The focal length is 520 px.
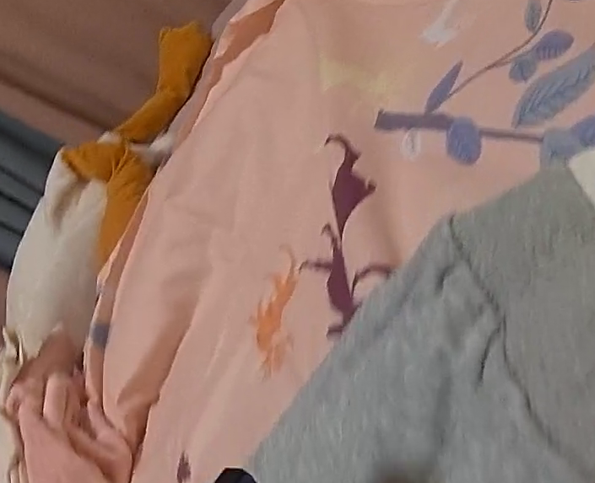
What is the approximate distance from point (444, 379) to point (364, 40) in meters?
0.291

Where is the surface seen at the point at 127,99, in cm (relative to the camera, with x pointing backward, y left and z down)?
(-120.4, 43.1, -35.3)

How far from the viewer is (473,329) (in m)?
0.146

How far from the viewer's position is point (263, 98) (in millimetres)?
447

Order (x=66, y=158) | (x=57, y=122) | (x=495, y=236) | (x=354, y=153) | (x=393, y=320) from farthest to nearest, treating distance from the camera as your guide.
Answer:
(x=57, y=122)
(x=66, y=158)
(x=354, y=153)
(x=393, y=320)
(x=495, y=236)

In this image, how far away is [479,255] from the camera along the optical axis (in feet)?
0.521

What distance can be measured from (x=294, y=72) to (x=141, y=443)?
1.234 feet

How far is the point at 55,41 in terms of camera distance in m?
1.114

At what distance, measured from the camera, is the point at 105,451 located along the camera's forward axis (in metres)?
0.458

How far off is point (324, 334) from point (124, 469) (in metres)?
0.324

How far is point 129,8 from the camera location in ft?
3.762

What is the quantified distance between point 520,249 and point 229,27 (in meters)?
0.479

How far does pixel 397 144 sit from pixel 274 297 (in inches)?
4.70

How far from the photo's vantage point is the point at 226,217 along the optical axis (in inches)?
17.96

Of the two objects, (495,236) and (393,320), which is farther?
(393,320)

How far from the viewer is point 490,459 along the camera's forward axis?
0.119 meters

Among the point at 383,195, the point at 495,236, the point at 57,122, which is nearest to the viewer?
the point at 495,236

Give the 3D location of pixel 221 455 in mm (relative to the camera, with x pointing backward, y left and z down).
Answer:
(-288, 50, 122)

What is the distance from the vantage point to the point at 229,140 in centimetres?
46.6

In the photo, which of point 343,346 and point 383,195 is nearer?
point 343,346

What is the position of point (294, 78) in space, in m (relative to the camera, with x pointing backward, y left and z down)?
(-0.424, 0.009, -0.136)

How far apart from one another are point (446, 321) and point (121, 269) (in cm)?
46.6

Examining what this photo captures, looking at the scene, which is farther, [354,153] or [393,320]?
[354,153]
